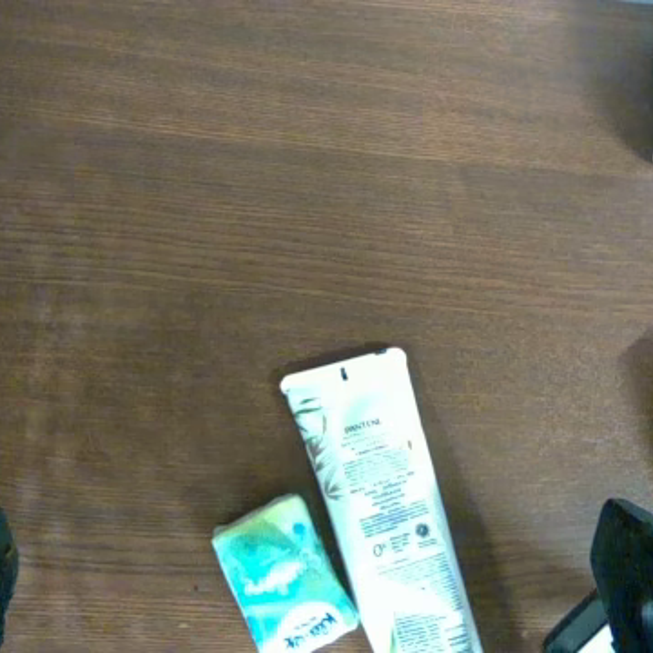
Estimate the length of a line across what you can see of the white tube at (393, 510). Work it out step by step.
Physical size ≈ 5.9 cm
Edge pixels: (335, 526), (440, 499)
Apparent size = √((440 - 335)² + (526 - 499)²) = 108 px
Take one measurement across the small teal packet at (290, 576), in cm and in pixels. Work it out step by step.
Physical size ≈ 5.0 cm
Edge pixels: (238, 602), (326, 560)
Apparent size = √((326 - 238)² + (602 - 560)²) = 98 px
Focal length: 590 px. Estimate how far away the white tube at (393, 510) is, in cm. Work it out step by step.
Distance from the camera = focal length · physical size / apparent size = 590 · 5.9 / 108 = 32.2 cm
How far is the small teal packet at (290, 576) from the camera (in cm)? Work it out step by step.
Distance from the camera = focal length · physical size / apparent size = 590 · 5.0 / 98 = 30.1 cm
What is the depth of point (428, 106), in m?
0.411
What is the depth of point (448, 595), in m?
0.308
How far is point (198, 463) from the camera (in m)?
0.341
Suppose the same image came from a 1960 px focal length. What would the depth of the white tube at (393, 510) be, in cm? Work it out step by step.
Distance from the camera = focal length · physical size / apparent size = 1960 · 5.9 / 108 = 107.1 cm
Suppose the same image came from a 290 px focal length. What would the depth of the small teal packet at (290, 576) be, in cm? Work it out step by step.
Distance from the camera = focal length · physical size / apparent size = 290 · 5.0 / 98 = 14.8 cm
